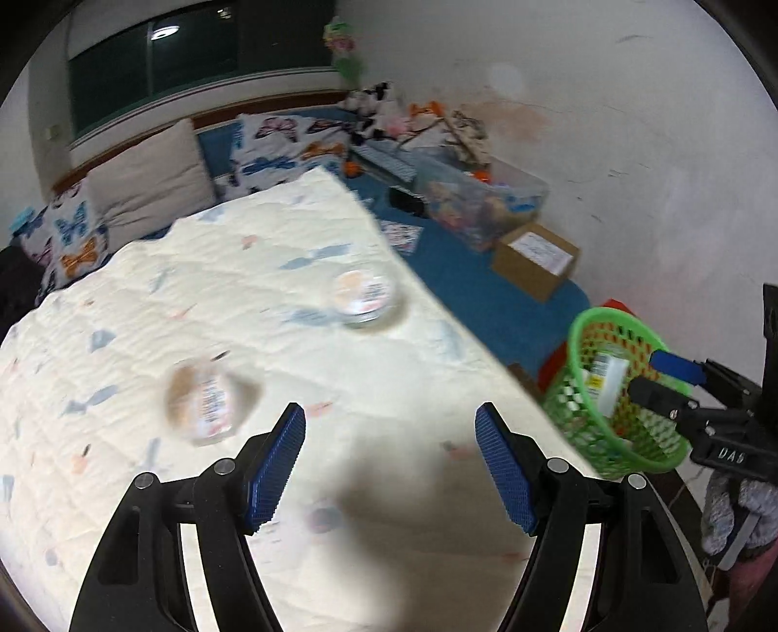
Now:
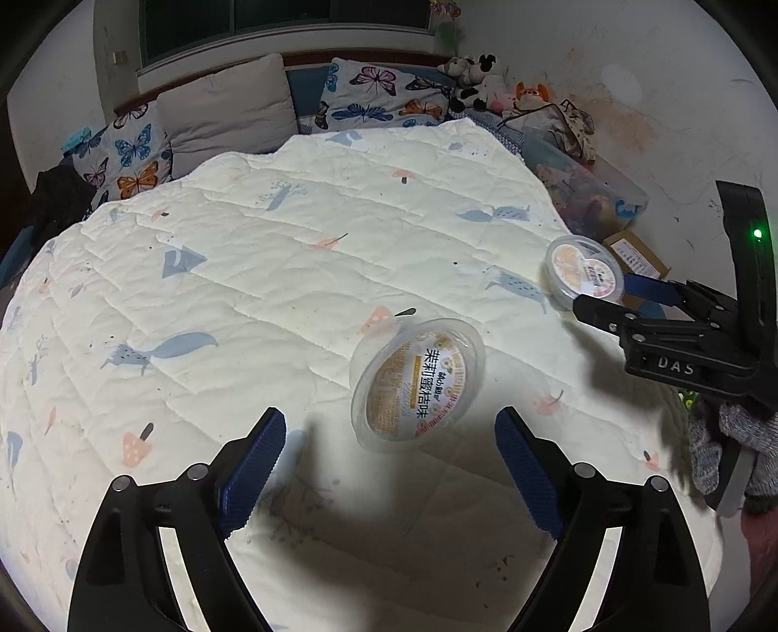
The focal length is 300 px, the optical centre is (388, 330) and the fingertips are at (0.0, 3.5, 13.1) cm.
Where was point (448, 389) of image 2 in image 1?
[226, 401]
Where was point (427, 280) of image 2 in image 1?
[241, 328]
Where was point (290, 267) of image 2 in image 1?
[158, 335]
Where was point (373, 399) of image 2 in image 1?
[172, 411]
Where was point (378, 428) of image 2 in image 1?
[179, 428]
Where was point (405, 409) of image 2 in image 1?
[197, 417]
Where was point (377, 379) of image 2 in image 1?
[174, 399]
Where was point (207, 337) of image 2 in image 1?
[115, 388]
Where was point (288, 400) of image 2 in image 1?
[152, 421]
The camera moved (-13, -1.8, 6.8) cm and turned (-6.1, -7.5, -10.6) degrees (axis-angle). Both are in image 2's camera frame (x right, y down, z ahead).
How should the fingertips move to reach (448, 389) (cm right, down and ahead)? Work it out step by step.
Same point in image 1: (226, 401)
Lens distortion: too large to triangulate
Estimated depth ≈ 14.5 cm
Right of the camera = (x - centre x) · depth / focal length = (448 - 388) · 14.5 / 300 = 2.9 cm
Down from the camera = (y - centre y) · depth / focal length = (389 - 330) · 14.5 / 300 = 2.9 cm
Offset = (right, down, depth) - fingertips = (2.9, 2.9, 14.5) - (0.0, 3.5, 13.1) = (2.9, -0.6, 1.4) cm
Between the fingers? no
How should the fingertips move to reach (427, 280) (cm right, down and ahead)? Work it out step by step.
Same point in image 1: (241, 328)
Lens distortion: too large to triangulate
Estimated depth ≈ 21.1 cm
Right of the camera = (x - centre x) · depth / focal length = (427 - 388) · 21.1 / 300 = 2.7 cm
Down from the camera = (y - centre y) · depth / focal length = (280 - 330) · 21.1 / 300 = -3.5 cm
Offset = (right, down, depth) - fingertips = (2.7, -3.5, 21.1) - (0.0, 3.5, 13.1) = (2.7, -7.0, 8.0) cm
Between the fingers? no
